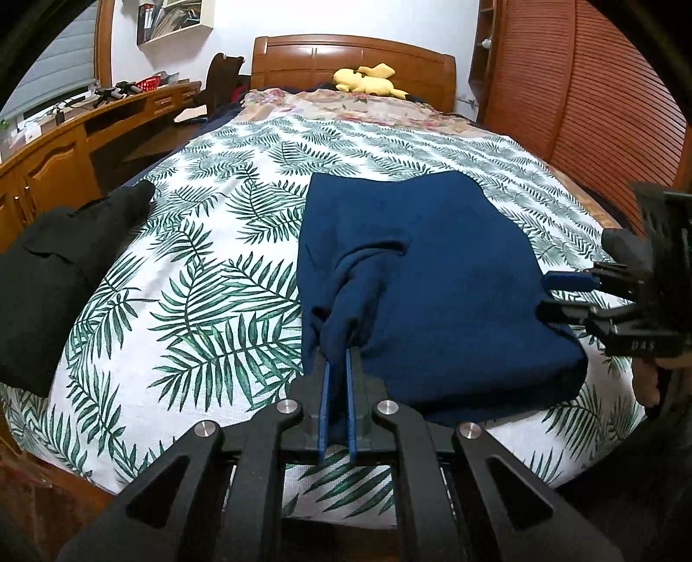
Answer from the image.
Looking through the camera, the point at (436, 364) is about 134 mm away.
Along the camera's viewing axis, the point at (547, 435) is 136 mm out.
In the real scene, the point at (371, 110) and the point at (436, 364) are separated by 1410 mm, point to point.
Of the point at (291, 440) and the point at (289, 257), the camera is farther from the point at (289, 257).
